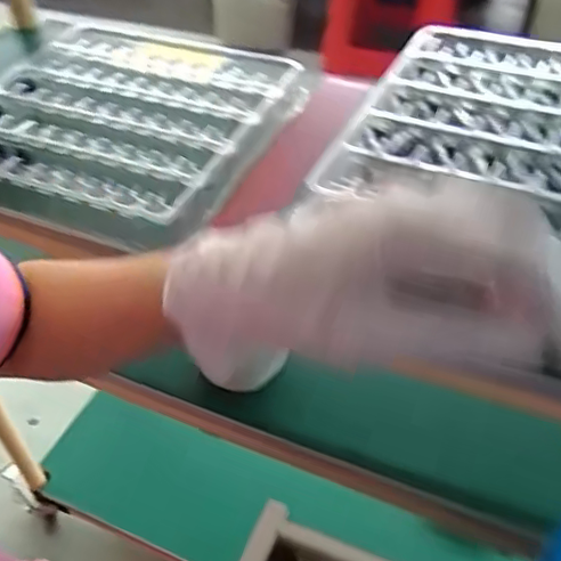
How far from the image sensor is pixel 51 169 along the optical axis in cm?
49.9

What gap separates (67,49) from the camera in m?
0.631

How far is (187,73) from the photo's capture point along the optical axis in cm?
60.7

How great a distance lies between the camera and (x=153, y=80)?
59.3 centimetres

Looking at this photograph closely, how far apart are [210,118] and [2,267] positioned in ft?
0.836

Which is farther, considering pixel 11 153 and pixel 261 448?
pixel 261 448

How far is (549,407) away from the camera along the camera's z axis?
15.10 inches

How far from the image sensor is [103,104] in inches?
22.11

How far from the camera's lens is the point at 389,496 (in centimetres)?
53.4

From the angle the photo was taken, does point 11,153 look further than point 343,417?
No

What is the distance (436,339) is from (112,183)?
1.058ft

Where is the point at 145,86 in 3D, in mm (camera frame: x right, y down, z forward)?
(-122, -175, 583)

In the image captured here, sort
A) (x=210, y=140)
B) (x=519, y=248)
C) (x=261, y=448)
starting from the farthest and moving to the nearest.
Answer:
(x=261, y=448), (x=210, y=140), (x=519, y=248)

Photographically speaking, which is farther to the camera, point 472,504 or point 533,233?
point 472,504

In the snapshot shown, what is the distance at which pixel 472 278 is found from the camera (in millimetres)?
219

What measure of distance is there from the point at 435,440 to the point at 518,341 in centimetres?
35.7

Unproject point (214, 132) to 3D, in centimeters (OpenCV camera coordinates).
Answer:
(-5.4, -12.0, 52.6)

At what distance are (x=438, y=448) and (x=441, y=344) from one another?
36.2 centimetres

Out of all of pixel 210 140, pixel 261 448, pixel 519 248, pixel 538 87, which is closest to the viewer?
pixel 519 248

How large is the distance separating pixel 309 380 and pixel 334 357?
0.333 metres

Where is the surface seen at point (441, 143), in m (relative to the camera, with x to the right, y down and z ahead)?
(0.104, -0.088, 0.420)

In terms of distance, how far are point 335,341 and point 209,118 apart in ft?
1.166

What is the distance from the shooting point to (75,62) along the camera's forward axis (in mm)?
623
